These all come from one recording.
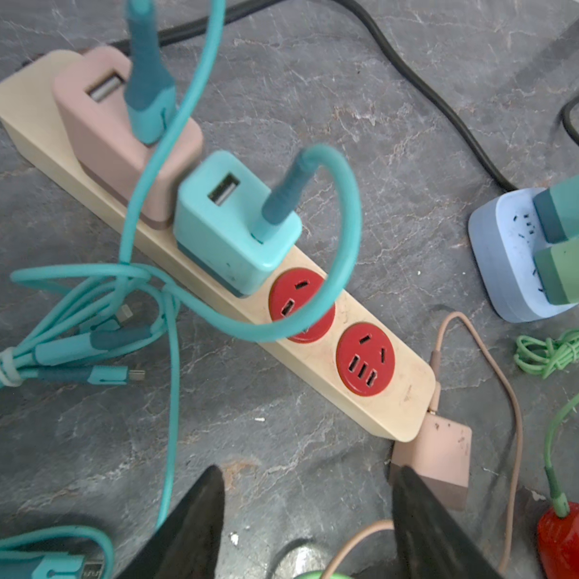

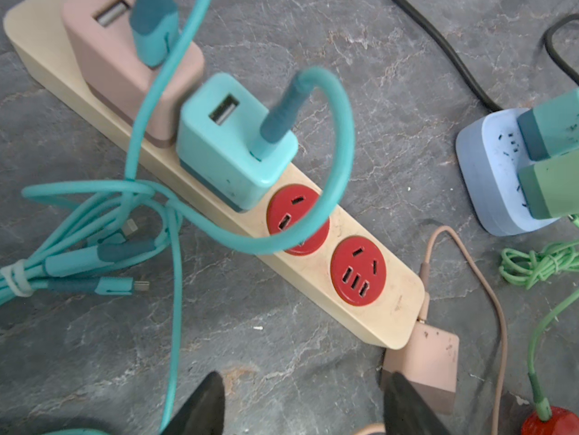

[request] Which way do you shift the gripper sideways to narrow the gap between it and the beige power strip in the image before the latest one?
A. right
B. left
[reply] A
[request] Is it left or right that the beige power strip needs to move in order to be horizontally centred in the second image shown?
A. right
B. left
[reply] B
